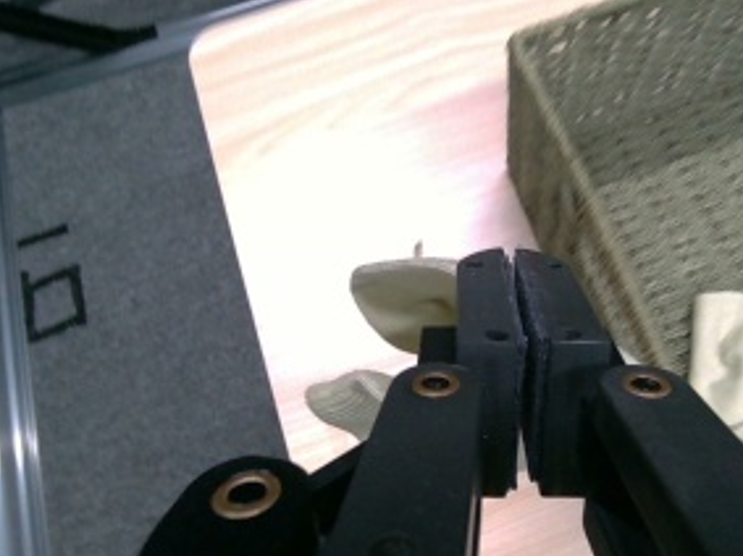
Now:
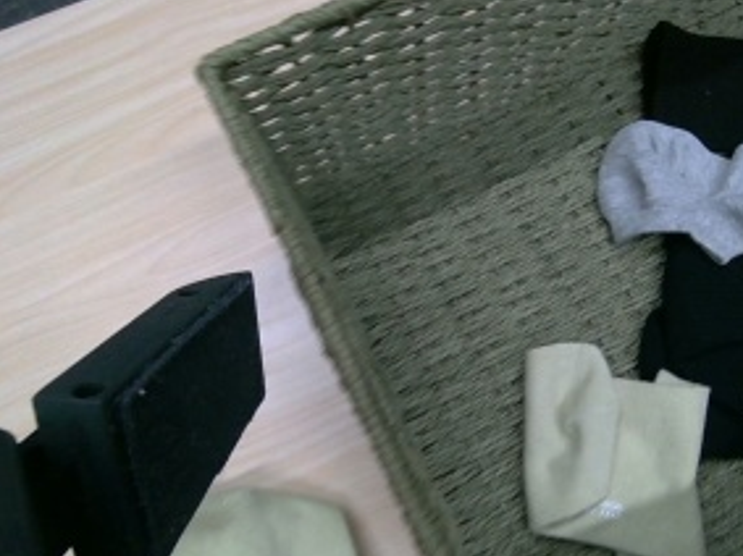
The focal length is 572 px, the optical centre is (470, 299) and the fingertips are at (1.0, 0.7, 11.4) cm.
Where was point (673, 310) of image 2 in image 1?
out of view
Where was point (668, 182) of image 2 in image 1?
out of view
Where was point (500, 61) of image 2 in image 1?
[700, 58]
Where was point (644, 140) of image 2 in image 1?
out of view
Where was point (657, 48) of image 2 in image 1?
out of view
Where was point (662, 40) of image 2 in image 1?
out of view
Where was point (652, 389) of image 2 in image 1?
out of view
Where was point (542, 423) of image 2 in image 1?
[707, 352]
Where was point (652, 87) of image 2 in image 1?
out of view
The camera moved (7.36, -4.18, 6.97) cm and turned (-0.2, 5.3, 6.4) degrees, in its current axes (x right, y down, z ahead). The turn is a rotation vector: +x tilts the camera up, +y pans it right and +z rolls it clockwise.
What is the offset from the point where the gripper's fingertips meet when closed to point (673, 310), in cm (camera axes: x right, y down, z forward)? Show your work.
Same point in image 1: out of view, so can't triangulate
Estimated depth ≈ 27.9 cm
Right of the camera = (x - centre x) · depth / focal length = (673 - 470) · 27.9 / 572 = 9.9 cm
Down from the camera = (y - centre y) · depth / focal length = (310 - 299) · 27.9 / 572 = 0.5 cm
Offset = (right, down, depth) - fingertips = (9.9, 0.5, 27.9) - (1.0, 0.7, 11.4) = (8.9, -0.2, 16.5) cm
Between the fingers? no
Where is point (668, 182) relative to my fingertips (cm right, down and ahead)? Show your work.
Same point in image 1: out of view, so can't triangulate
Estimated depth ≈ 28.4 cm
Right of the camera = (x - centre x) · depth / focal length = (668 - 470) · 28.4 / 572 = 9.8 cm
Down from the camera = (y - centre y) · depth / focal length = (182 - 299) · 28.4 / 572 = -5.8 cm
Offset = (right, down, depth) - fingertips = (9.8, -5.8, 28.4) - (1.0, 0.7, 11.4) = (8.8, -6.5, 17.0) cm
Between the fingers? no
